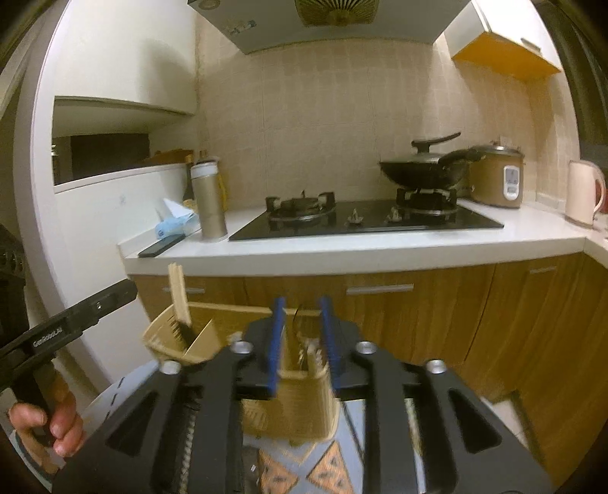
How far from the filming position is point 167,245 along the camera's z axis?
565 mm

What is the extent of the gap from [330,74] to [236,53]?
47.3cm

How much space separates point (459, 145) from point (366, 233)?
76.8 centimetres

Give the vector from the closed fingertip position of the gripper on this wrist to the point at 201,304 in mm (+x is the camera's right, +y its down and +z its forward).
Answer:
(-112, 26, 106)

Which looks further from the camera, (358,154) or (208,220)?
(358,154)

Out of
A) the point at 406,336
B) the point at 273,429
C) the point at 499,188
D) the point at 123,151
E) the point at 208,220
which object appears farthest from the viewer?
the point at 123,151

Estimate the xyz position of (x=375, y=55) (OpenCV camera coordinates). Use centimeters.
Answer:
(31.7, -83.9, 72.7)

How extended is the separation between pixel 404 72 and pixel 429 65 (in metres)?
0.148

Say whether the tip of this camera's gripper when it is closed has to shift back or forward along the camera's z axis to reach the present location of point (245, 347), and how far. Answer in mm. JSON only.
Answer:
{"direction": "back", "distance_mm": 53}

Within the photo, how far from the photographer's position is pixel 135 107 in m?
0.564

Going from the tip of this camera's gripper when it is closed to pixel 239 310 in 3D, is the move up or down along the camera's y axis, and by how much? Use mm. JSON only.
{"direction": "down", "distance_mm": 27}

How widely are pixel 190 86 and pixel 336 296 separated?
3.640 feet

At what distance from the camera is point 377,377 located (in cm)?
6.2

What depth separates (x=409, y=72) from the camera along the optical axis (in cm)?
72.9

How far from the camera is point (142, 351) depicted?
0.569 metres

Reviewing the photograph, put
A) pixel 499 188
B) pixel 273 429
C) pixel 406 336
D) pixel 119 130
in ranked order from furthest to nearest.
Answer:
pixel 119 130 → pixel 499 188 → pixel 406 336 → pixel 273 429

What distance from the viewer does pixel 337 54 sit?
0.753 meters

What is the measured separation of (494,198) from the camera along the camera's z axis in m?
0.649

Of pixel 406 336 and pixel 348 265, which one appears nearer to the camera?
pixel 348 265

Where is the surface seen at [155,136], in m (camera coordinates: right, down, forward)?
(-0.780, -0.590, 0.963)

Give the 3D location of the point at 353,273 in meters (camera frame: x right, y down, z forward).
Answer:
(0.099, 0.050, 0.448)

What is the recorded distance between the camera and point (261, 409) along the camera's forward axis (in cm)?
17.5

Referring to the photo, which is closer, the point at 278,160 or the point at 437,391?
the point at 437,391

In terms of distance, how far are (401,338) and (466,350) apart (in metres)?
0.242

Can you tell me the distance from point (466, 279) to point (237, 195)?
962 millimetres

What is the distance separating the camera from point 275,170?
0.979 meters

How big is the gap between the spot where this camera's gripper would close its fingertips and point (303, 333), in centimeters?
8.6
